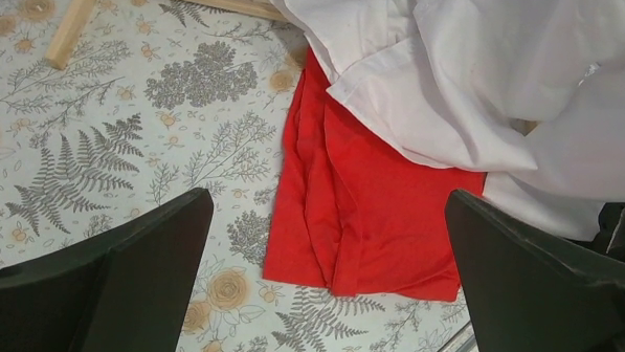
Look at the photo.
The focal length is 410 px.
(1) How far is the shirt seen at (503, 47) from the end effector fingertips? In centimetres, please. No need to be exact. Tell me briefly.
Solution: 41 centimetres away.
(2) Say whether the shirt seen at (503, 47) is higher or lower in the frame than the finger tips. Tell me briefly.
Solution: In the frame, the shirt seen at (503, 47) appears higher than the finger tips.
